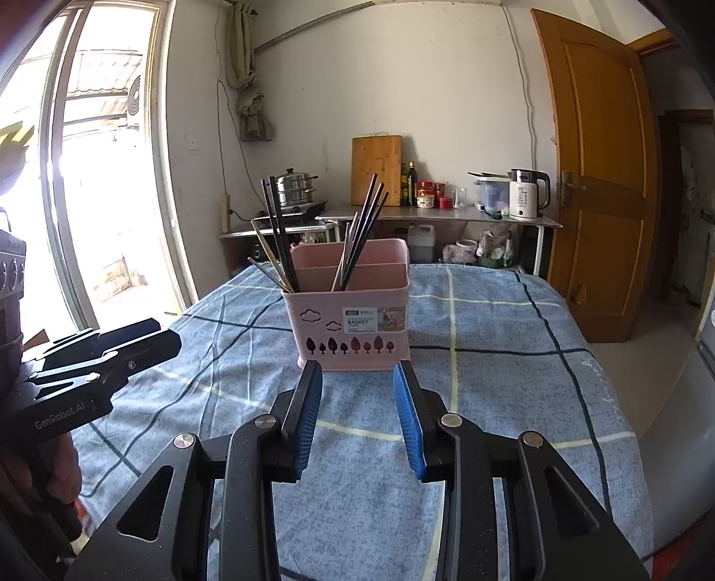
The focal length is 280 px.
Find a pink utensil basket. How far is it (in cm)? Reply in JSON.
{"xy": [353, 330], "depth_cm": 31.7}
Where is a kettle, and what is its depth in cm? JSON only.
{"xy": [525, 206], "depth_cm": 100.5}
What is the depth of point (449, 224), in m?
1.554
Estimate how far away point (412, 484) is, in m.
0.190
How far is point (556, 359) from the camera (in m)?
0.292
